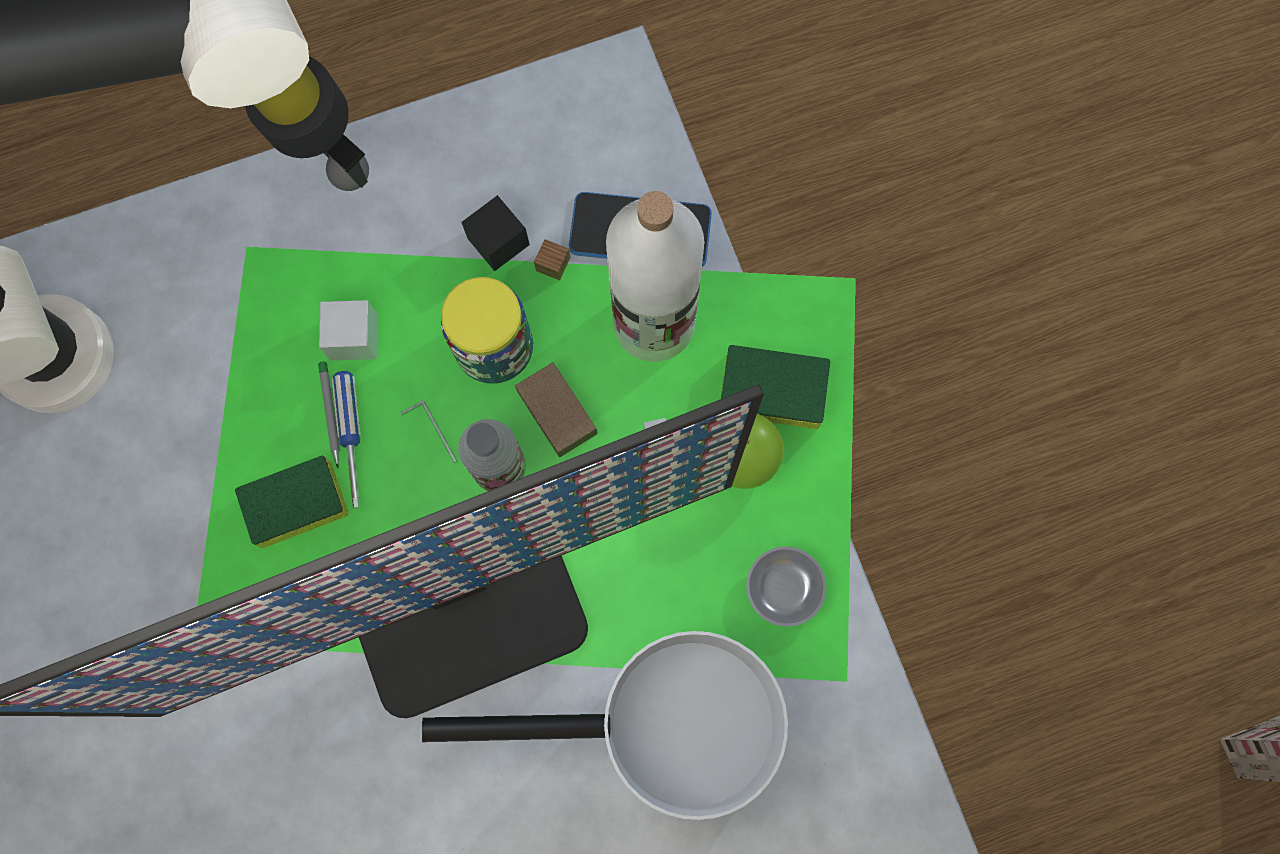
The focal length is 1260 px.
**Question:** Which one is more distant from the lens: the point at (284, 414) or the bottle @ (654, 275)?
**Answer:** point at (284, 414)

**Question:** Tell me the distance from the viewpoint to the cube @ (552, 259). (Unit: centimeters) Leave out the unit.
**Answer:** 134

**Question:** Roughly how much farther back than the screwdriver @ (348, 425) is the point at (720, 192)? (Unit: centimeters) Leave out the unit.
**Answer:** 97

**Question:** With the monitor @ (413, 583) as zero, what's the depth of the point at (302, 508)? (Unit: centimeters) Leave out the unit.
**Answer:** 26

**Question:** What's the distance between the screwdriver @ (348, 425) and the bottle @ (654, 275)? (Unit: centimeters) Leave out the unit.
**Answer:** 40

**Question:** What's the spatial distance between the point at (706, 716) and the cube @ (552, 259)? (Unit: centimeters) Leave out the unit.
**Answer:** 50

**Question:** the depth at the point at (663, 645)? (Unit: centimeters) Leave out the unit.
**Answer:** 124

